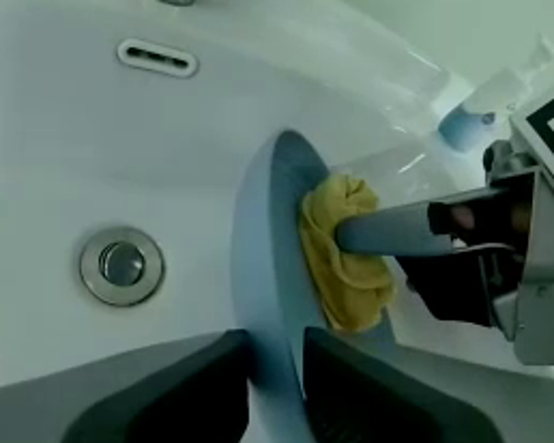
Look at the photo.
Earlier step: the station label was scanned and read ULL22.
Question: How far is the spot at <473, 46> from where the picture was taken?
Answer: About 20.4 in

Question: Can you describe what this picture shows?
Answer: Over a white sink with a round metal drain, a gripper holds a blue-grey curved object while another gripper presses a yellow cloth against it.

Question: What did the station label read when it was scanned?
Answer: ULL22

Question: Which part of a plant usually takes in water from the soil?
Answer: The roots

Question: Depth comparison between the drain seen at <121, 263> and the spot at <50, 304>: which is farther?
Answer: The drain seen at <121, 263>

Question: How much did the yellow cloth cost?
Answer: The photo can't show that.

